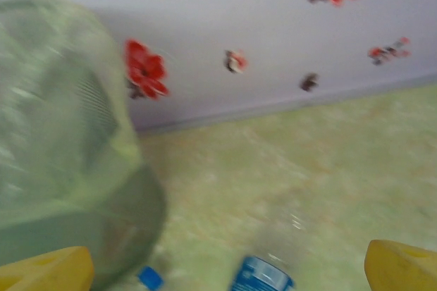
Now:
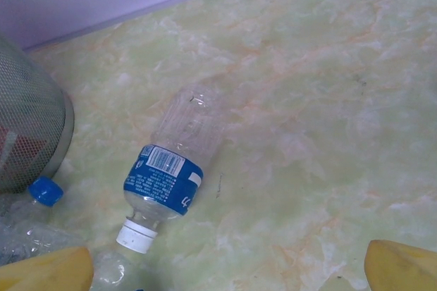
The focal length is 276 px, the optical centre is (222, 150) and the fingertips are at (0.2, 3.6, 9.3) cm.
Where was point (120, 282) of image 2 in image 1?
out of view
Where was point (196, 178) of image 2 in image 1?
[290, 290]
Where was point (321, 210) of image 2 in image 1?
out of view
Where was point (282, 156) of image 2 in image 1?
[359, 275]
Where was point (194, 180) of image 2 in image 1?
out of view
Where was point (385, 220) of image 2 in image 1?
out of view
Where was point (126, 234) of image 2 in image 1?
out of view
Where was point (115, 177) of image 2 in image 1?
[205, 270]
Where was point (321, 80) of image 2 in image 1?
[388, 207]
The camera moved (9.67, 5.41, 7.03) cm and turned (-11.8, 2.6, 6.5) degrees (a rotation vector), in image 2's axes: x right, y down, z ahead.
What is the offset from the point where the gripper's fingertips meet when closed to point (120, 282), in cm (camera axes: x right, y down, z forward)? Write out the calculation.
Same point in image 1: out of view, so can't triangulate
Estimated depth ~ 26.3 cm
Right of the camera ~ -9.9 cm
Down from the camera ~ 12.8 cm
From the fingertips = (right, down, depth) - fingertips = (-9.9, 12.8, 26.3) - (0.2, 3.6, 9.3) = (-10.1, 9.2, 17.0) cm
Between the fingers? no
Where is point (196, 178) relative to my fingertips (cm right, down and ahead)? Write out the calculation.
Same point in image 1: (290, 290)
Lens distortion: small
Without the rotation = (290, 290) rotated by (11.8, -2.6, -6.5) degrees = (283, 217)
Shift in x = 283 - 196 = 87 px
Pixels from centre = 283 - 222 = 61 px
Depth = (focal length * move right - pixels from centre * move ahead) / shift = (276 * 9.67 - 61 * 7.03) / 87 = (2668.92 - 428.83) / 87 = 2240.09 / 87 = 25.7 cm
Right of the camera = (x - centre x) * depth / focal length = (196 - 222) * 25.7 / 276 = -2.4 cm
Down from the camera = (y - centre y) * depth / focal length = (178 - 150) * 25.7 / 276 = 2.6 cm
From the fingertips = (right, down, depth) - fingertips = (-2.4, 2.6, 25.7) - (0.2, 3.6, 9.3) = (-2.6, -1.0, 16.4) cm
Between the fingers? no
